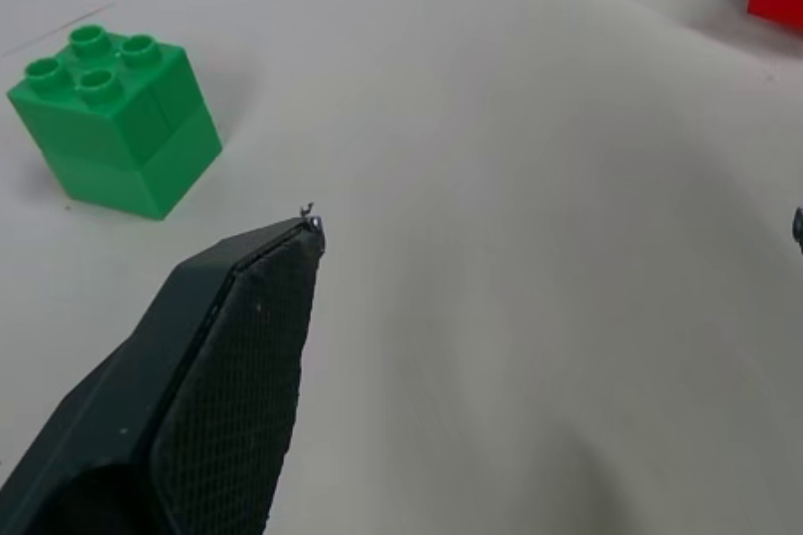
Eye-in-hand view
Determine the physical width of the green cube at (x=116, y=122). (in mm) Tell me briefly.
I'd estimate 50 mm.
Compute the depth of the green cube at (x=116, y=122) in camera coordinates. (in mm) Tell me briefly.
It's about 187 mm away.
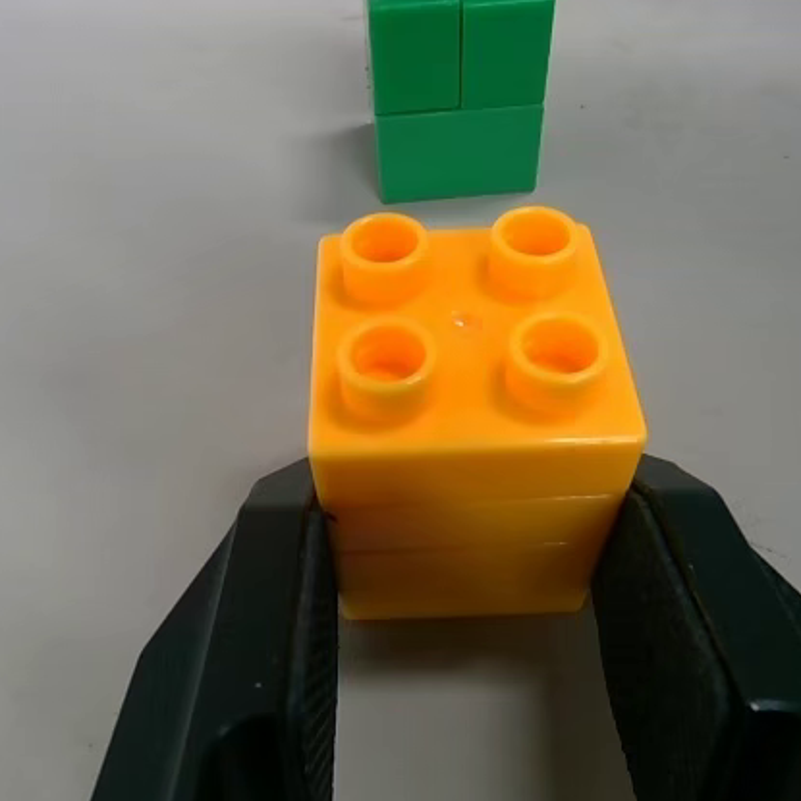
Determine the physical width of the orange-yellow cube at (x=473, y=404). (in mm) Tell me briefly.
I'd estimate 33 mm.
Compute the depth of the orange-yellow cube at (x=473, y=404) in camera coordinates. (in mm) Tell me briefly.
It's about 76 mm away.
